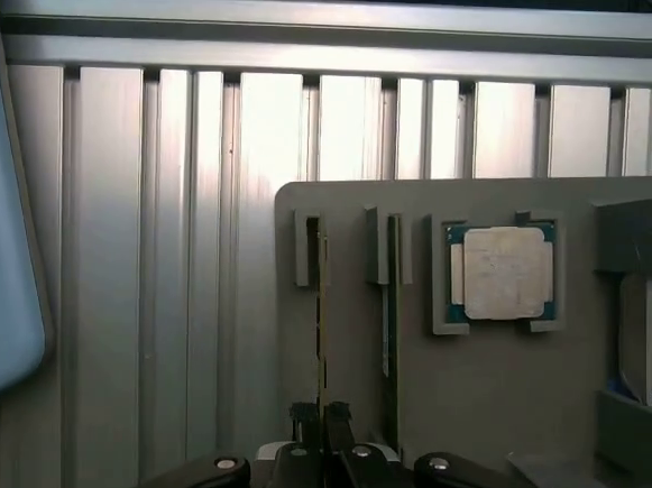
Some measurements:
I'm about to grab the square silver processor chip. How wide is it?
A) 44 millimeters
B) 85 millimeters
C) 325 millimeters
D) 166 millimeters
A
How far off is the square silver processor chip from whoever took this picture?
A) 315 millimeters
B) 205 millimeters
B
